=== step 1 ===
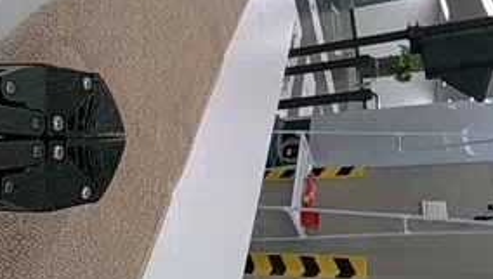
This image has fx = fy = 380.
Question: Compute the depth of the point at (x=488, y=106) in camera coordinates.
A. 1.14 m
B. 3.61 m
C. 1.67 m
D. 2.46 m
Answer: D. 2.46 m

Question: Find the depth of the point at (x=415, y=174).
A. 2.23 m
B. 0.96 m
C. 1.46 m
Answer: A. 2.23 m

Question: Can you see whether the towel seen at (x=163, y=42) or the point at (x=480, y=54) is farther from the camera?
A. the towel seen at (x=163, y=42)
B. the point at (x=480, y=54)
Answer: B. the point at (x=480, y=54)

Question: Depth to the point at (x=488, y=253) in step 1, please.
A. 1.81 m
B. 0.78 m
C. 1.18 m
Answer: A. 1.81 m

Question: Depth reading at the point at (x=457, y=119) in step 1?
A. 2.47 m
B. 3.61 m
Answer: A. 2.47 m

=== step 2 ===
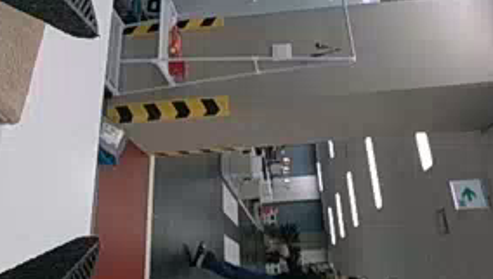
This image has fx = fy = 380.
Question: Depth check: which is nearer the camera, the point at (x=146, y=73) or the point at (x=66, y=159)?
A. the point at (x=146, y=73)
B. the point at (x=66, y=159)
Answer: B. the point at (x=66, y=159)

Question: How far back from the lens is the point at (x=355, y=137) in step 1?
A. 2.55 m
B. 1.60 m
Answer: A. 2.55 m

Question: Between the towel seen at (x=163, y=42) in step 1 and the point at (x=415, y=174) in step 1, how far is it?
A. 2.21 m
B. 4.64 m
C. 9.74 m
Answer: A. 2.21 m

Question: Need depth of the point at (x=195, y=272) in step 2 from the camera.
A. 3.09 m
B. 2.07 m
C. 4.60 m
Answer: C. 4.60 m

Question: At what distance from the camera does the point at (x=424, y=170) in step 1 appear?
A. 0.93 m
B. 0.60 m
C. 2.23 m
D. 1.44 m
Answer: C. 2.23 m

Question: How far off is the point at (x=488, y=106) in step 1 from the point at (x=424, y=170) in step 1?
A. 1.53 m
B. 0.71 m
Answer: B. 0.71 m

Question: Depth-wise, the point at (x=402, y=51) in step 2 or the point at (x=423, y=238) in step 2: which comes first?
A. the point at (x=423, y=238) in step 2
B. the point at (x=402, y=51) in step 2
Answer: B. the point at (x=402, y=51) in step 2

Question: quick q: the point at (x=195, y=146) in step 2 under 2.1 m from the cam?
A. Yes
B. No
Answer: B. No

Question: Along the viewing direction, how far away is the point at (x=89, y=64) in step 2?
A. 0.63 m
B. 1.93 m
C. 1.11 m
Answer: A. 0.63 m

